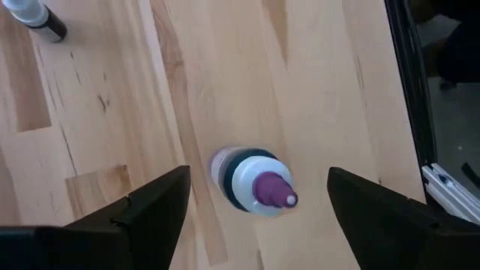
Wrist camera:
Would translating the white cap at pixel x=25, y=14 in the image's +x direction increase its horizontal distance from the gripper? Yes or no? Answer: no
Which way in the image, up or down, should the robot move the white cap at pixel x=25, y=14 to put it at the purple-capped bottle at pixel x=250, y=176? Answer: down
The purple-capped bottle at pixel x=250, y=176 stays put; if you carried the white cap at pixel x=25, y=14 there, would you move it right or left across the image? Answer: right
